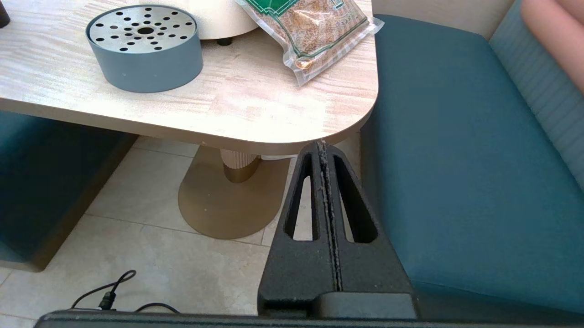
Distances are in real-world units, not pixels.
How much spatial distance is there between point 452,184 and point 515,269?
0.20m

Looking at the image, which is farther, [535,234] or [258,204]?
[258,204]

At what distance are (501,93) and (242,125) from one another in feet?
3.14

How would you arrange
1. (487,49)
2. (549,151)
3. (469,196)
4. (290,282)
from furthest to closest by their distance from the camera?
(487,49)
(549,151)
(469,196)
(290,282)

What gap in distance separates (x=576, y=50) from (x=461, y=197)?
549mm

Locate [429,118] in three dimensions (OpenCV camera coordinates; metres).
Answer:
(0.382, -0.137, 0.815)

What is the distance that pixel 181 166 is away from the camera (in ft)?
3.64

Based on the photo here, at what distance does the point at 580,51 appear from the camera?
75.9 cm

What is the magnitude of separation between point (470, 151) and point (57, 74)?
2.770 ft

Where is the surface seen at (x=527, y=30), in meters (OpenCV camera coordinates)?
(0.801, -0.467, 0.981)

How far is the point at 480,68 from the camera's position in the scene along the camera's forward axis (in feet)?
3.31

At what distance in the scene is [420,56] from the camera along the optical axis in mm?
1022

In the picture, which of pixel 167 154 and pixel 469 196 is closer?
pixel 469 196

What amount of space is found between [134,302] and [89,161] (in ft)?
1.49

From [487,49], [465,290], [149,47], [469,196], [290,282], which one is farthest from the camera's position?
[487,49]

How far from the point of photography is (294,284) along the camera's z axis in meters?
0.07

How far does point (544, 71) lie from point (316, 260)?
1175 millimetres

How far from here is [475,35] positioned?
115.8 cm

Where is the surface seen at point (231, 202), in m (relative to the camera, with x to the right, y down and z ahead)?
(-0.219, 0.124, 1.020)

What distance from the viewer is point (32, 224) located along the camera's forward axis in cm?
75.2

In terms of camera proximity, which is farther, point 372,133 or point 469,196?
point 372,133

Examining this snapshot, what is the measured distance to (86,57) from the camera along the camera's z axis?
37.0 centimetres

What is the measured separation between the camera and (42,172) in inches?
29.16
